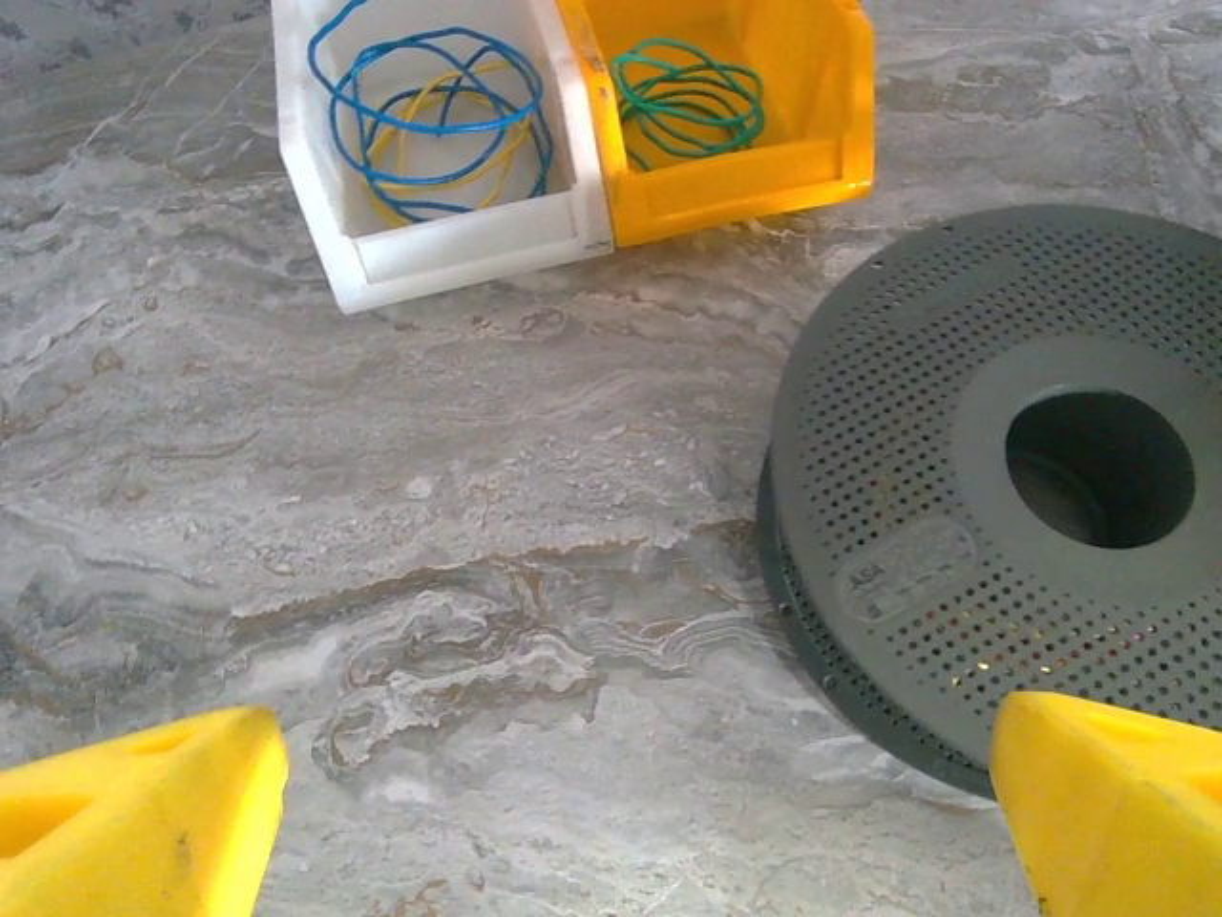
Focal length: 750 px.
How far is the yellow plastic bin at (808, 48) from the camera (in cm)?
31.8
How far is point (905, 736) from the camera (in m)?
0.22
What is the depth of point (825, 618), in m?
0.21
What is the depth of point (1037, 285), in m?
0.26
